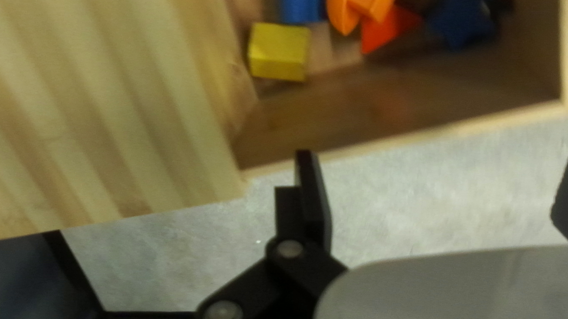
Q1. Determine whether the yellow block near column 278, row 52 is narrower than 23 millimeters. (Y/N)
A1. N

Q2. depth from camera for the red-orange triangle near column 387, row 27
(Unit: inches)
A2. Estimated at 11.7 inches.

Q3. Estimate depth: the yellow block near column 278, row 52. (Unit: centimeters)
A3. Somewhere near 30.3 centimeters.

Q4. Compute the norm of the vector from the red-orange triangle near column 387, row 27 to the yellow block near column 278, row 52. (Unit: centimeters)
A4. I'd say 7.5 centimeters.

